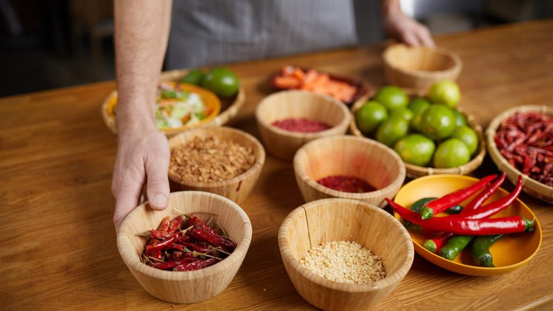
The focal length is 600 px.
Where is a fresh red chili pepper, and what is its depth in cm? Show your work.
Position in the image: (466, 223)
Edge pixels: (390, 206), (532, 228)
Apparent size = √((532 − 390)² + (228 − 206)²) = 144 px
Real size ≈ 17.9 cm
Distance from the camera = focal length × real size / apparent size = 600 × 17.9 / 144 = 74.6 cm
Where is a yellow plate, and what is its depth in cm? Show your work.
Position in the image: (464, 262)
Edge pixels: (400, 189), (530, 258)
Apparent size = √((530 − 400)² + (258 − 189)²) = 147 px
Real size ≈ 18.7 cm
Distance from the camera = focal length × real size / apparent size = 600 × 18.7 / 147 = 76.3 cm
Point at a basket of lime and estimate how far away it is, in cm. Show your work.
Position in the image: (423, 128)
Edge pixels: (354, 104), (484, 151)
Apparent size = √((484 − 354)² + (151 − 104)²) = 138 px
Real size ≈ 20.8 cm
Distance from the camera = focal length × real size / apparent size = 600 × 20.8 / 138 = 90.4 cm
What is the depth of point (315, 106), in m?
0.99
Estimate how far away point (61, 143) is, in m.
0.94
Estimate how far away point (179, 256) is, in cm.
69.8
